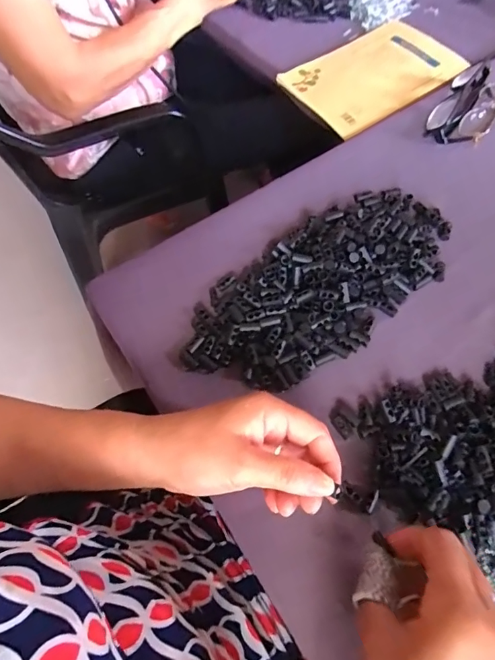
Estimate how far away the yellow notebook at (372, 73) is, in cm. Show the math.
Edge pixels: (276, 81), (469, 63)
Real span ~ 24.7 cm
Apparent span = sqrt((469 - 276)**2 + (81 - 63)**2) = 194 px
Focal length ~ 430 px
Distance from the camera = focal length * real span / apparent span = 430 * 24.7 / 194 = 54.7 cm
